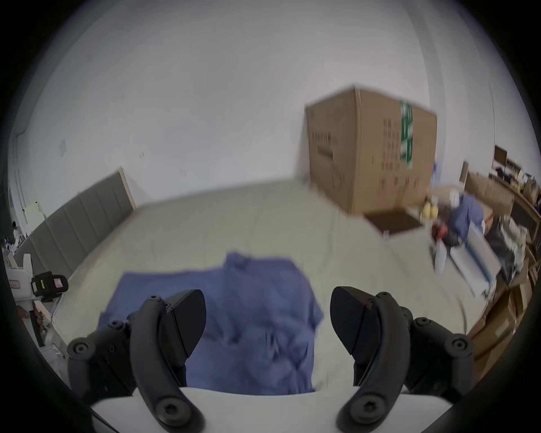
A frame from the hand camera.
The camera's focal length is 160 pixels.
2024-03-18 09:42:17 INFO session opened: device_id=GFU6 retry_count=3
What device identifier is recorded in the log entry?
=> The recorded device identifier is GFU6.
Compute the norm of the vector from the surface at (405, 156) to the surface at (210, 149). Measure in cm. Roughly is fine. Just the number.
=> 111
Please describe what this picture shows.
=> The picture shows a blue garment spread on a pale surface in front of a dark gripper, with a large cardboard box and assorted clutter against a white wall behind it.
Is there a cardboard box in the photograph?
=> Yes, a large cardboard box is visible.
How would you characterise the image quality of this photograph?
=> The image is somewhat soft and lacking in fine detail, with darkened corners.
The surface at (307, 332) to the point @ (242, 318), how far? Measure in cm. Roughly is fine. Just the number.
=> 14
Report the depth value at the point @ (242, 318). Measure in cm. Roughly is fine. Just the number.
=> 31
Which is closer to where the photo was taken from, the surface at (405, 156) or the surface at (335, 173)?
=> surface at (405, 156)
